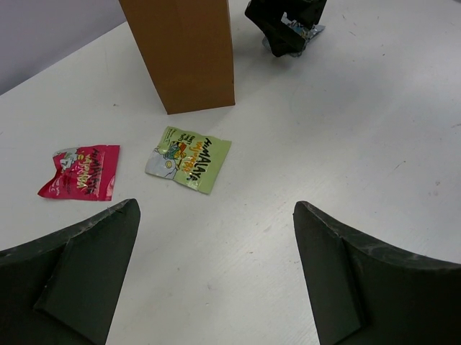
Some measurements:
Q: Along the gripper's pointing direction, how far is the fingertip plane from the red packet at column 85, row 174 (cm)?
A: 18.1 cm
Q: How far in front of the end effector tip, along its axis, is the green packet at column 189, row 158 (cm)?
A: 19.6 cm
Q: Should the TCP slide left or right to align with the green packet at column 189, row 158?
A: left
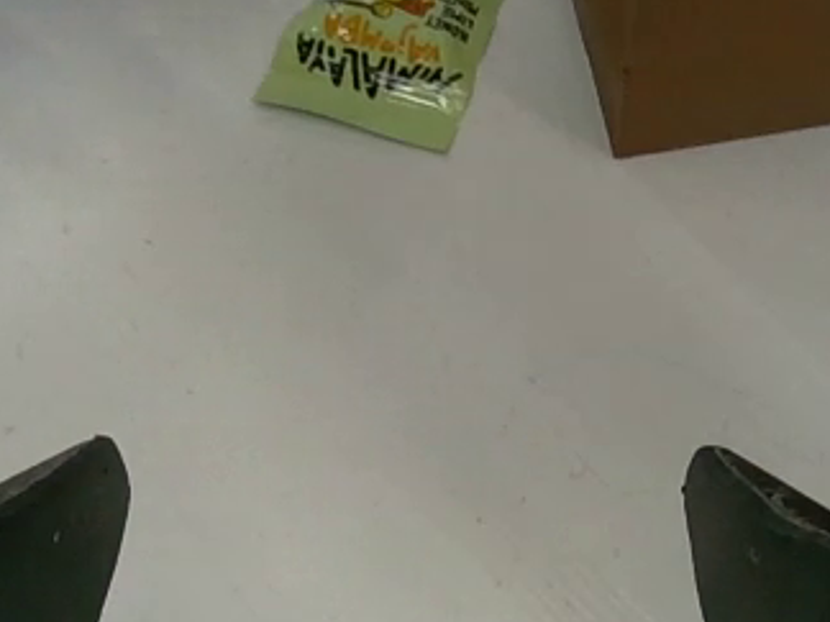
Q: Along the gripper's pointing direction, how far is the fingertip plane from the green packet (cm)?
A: 30.3 cm
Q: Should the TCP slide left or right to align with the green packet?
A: left
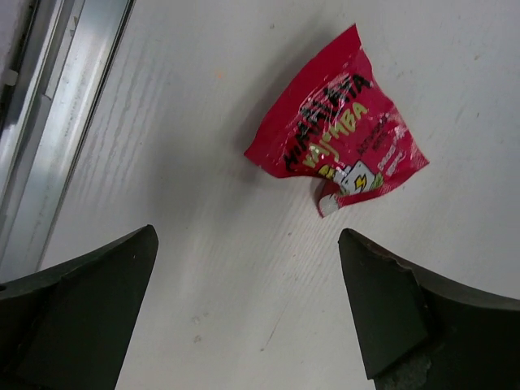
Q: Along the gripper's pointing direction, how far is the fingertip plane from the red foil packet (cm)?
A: 6.4 cm
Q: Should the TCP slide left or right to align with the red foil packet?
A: right
